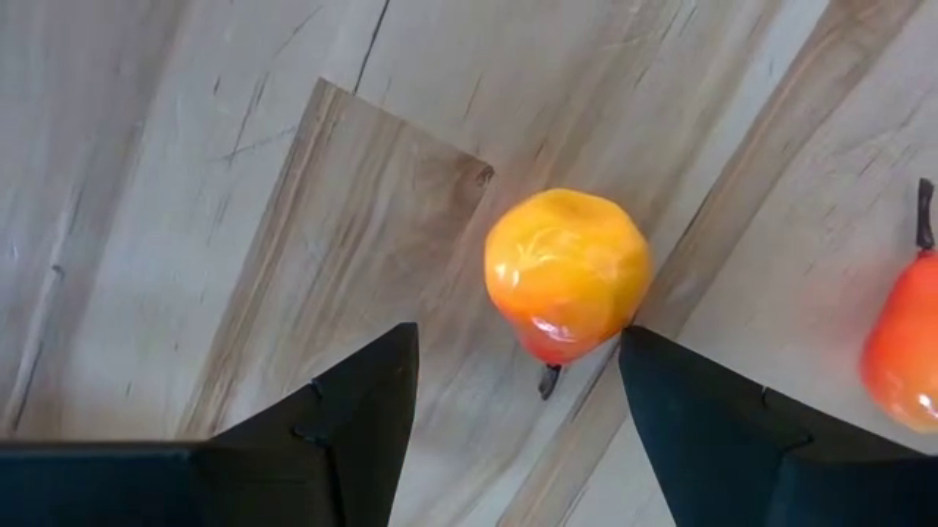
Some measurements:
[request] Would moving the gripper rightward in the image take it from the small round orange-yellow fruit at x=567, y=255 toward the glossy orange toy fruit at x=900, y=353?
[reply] Yes
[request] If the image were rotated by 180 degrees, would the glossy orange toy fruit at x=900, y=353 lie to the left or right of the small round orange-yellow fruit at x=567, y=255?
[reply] Left
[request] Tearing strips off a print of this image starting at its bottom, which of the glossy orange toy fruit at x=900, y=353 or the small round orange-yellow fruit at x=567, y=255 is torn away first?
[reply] The glossy orange toy fruit
